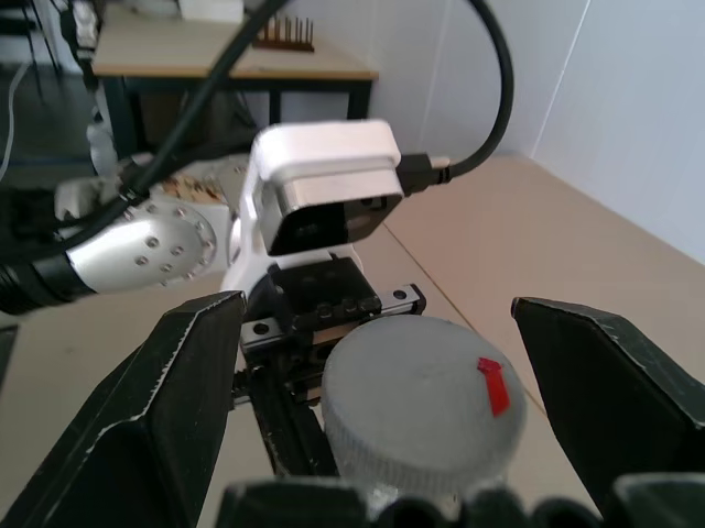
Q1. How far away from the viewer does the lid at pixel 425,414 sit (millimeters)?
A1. Depth: 94 millimeters.

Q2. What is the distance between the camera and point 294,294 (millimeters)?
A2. 158 millimeters from the camera.

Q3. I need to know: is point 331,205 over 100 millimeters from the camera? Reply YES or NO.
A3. YES.

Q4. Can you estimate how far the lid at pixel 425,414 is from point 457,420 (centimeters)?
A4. Close to 0.7 centimeters.

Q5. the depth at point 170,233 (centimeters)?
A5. It's roughly 19.3 centimeters from the lens.

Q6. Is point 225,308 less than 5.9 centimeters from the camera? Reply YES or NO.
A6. NO.

